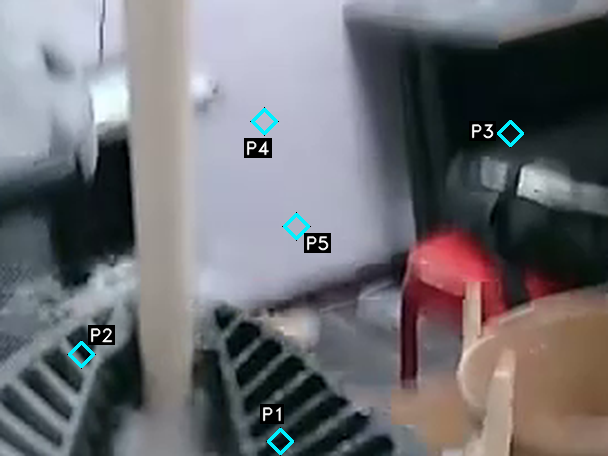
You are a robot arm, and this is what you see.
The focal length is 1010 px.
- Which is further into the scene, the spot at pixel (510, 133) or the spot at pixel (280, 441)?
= spot at pixel (510, 133)
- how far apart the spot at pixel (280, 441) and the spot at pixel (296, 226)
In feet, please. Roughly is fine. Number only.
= 8
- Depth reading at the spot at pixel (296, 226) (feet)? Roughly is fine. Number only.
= 8
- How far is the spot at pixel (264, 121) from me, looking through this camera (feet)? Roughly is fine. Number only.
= 8
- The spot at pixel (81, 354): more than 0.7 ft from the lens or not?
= no
